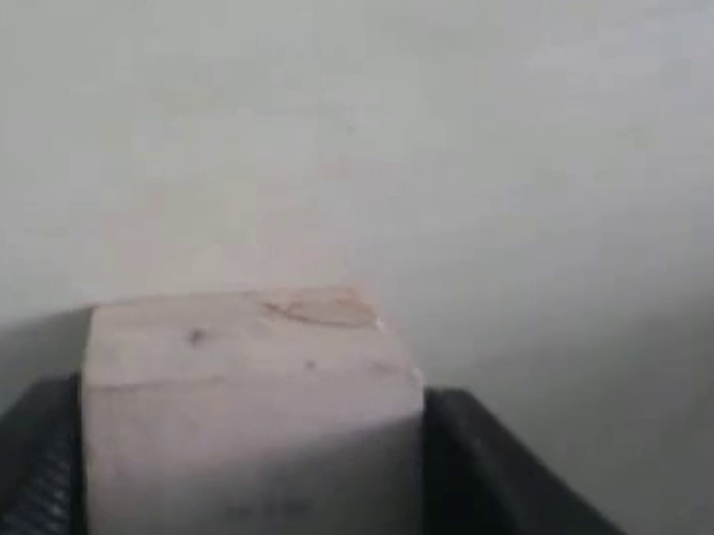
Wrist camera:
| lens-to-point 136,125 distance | 5.4 inches |
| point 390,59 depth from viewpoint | 5.7 inches |
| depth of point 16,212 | 5.3 inches |
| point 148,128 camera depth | 5.4 inches |
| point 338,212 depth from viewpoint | 5.8 inches |
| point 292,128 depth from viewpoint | 5.6 inches |
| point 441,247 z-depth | 6.0 inches |
